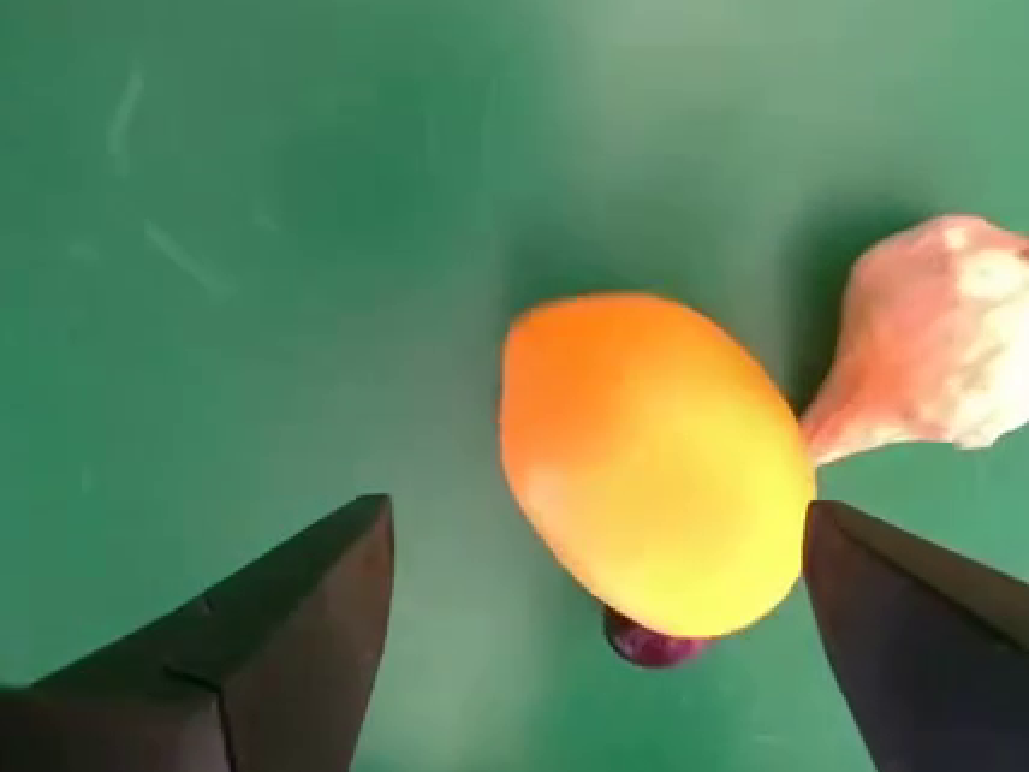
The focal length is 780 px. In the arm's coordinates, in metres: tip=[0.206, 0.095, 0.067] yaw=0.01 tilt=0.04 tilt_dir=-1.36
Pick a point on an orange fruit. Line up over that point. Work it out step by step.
Orange fruit: pixel (655, 453)
Going straight down, the gripper lands at: (599, 487)
Offset right in the image: about 0.008 m
Offset up in the image: about 0.005 m
Image right, in the arm's axes = (cos(yaw), sin(yaw)) = (cos(0.01), sin(0.01)) = (1.000, 0.010)
Image up, in the arm's axes = (-sin(yaw), cos(yaw)) = (-0.010, 1.000)
Move = offset right * image right + offset up * image up = 0.008 * (1.000, 0.010) + 0.005 * (-0.010, 1.000) = (0.008, 0.005) m
New position = tip + move = (0.206, 0.095) + (0.008, 0.005) = (0.214, 0.100) m
Distance to move = sqrt(0.008^2 + 0.005^2) = 0.009 m
Lined up before moving (within 0.02 m)? 0.009 < 0.02, so yes
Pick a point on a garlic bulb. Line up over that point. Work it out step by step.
Garlic bulb: pixel (970, 330)
Going straight down, the gripper lands at: (599, 487)
Offset right in the image: about 0.066 m
Offset up in the image: about 0.016 m
Image right, in the arm's axes = (cos(yaw), sin(yaw)) = (cos(0.01), sin(0.01)) = (1.000, 0.010)
Image up, in the arm's axes = (-sin(yaw), cos(yaw)) = (-0.010, 1.000)
Move = offset right * image right + offset up * image up = 0.066 * (1.000, 0.010) + 0.016 * (-0.010, 1.000) = (0.066, 0.017) m
New position = tip + move = (0.206, 0.095) + (0.066, 0.017) = (0.272, 0.112) m
Distance to move = sqrt(0.066^2 + 0.017^2) = 0.068 m
Lined up before moving (within 0.02 m)? 0.068 >= 0.02, so no
